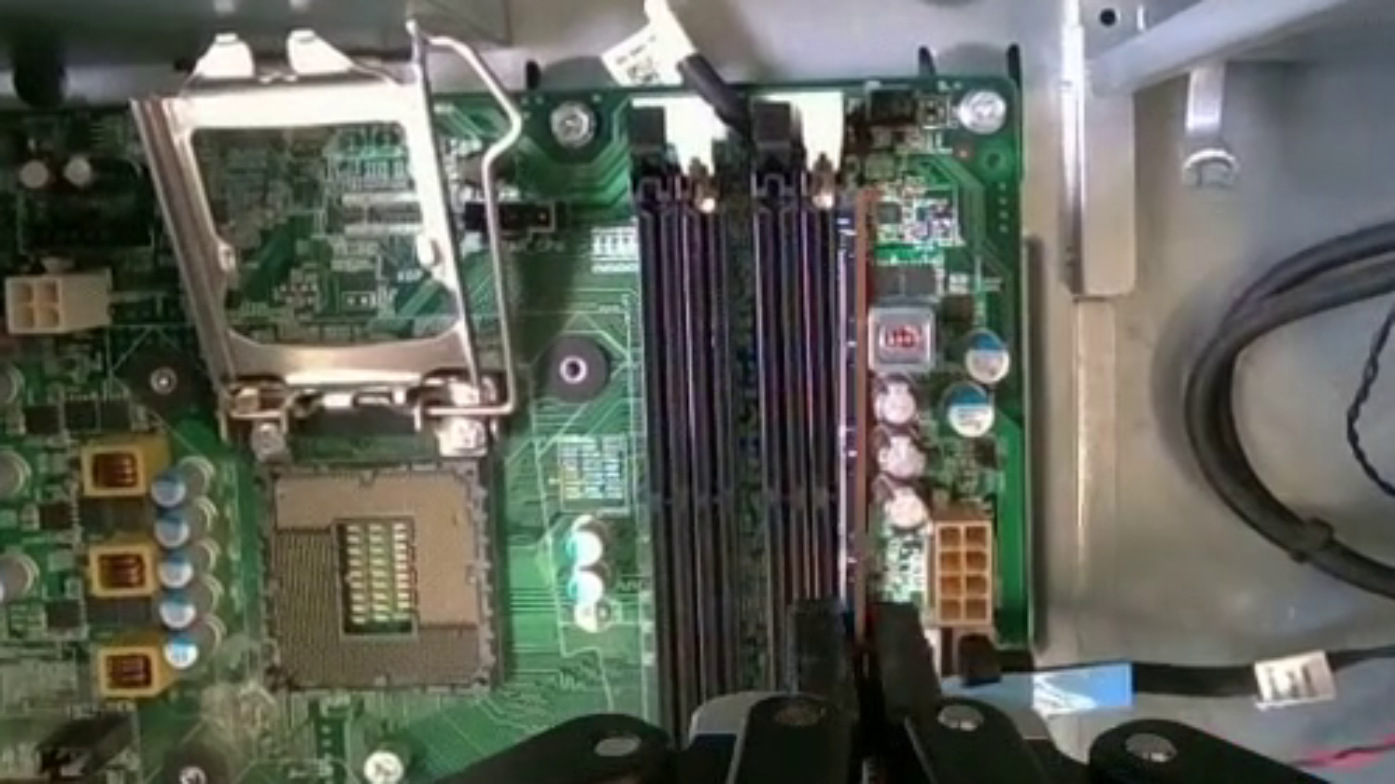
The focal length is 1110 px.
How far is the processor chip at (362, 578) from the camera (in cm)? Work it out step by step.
Real size ≈ 3.8 cm
Opposite edges: (272, 581), (485, 575)
Size in the image = √((485 - 272)² + (581 - 575)²) = 213 px
Distance from the camera = focal length × real size / size in the image = 1110 × 3.8 / 213 = 19.8 cm
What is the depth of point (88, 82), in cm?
20.3
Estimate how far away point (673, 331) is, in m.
0.192
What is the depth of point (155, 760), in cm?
20.3
